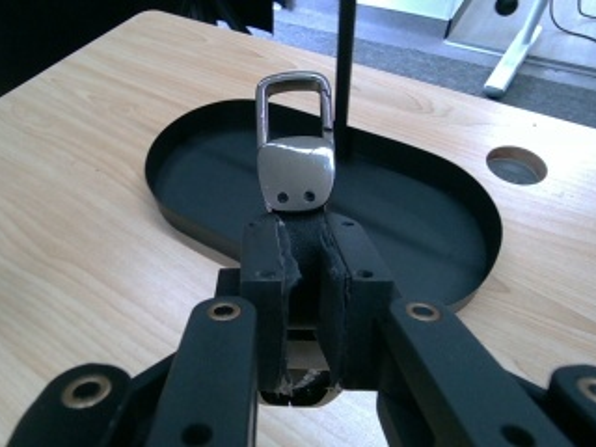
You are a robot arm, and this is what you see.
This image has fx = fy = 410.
Relative to the camera, pixel (323, 49) sits at a depth of 1.691 m.
Judging by eye, pixel (285, 58) is 0.496 m from the camera.
Of pixel (25, 325) and pixel (86, 170), the one farther from the camera is pixel (86, 170).
Between pixel (30, 349) and pixel (518, 140), the nearer to the camera turns out to be pixel (30, 349).
The distance separating pixel (285, 58) and pixel (30, 349) is roughly 0.408 m.
The scene depth at pixel (421, 196) is 0.352 m.
